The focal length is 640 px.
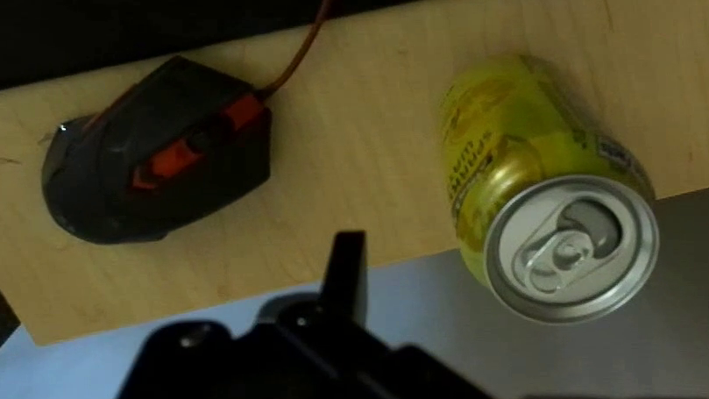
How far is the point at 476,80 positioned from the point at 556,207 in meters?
0.10

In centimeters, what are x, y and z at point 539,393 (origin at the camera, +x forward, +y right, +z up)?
(61.8, 18.1, -19.0)

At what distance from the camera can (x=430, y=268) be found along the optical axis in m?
0.83

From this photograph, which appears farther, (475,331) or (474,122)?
(475,331)

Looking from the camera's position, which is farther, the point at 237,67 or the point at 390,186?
the point at 390,186

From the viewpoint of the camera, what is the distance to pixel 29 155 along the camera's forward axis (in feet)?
1.05

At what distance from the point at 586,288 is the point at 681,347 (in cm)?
51.3

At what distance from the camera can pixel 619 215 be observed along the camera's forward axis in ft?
0.59

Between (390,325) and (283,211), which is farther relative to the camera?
(390,325)

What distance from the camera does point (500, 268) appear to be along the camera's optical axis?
18.7 cm

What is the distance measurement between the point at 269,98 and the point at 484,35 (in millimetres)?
101

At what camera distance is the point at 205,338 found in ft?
0.36

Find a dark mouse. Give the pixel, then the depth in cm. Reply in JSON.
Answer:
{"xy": [165, 153], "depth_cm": 27.8}

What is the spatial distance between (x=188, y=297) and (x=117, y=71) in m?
0.12

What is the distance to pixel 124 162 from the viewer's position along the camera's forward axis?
279 millimetres

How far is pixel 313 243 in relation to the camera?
331mm

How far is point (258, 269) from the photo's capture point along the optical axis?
0.34 metres

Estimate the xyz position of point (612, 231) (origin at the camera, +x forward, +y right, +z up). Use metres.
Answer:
(0.183, 0.076, -0.010)
